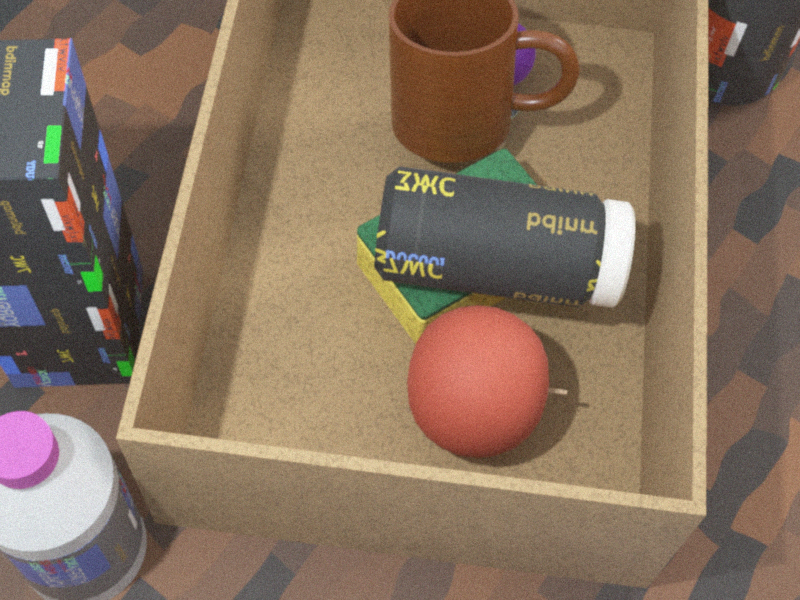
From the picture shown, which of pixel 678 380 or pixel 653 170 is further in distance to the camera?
pixel 653 170

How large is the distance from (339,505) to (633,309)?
23.0 centimetres

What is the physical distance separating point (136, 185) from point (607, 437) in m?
0.319

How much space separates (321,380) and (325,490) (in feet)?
0.415

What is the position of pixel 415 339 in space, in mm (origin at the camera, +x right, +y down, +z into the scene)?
(9, 22, 683)

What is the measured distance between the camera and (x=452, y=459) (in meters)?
0.657

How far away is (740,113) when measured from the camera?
77.9 centimetres

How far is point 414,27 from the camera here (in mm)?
706

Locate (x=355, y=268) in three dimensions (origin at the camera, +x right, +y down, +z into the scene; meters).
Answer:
(-0.026, -0.019, 0.711)

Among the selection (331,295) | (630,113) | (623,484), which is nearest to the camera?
(623,484)

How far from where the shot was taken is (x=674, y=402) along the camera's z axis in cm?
59.1

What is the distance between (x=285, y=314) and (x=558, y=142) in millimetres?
208

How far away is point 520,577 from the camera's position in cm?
63.0

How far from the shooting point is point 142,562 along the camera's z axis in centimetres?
62.7

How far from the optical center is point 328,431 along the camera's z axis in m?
0.662

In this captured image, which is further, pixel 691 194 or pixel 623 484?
pixel 623 484

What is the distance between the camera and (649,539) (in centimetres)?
56.1
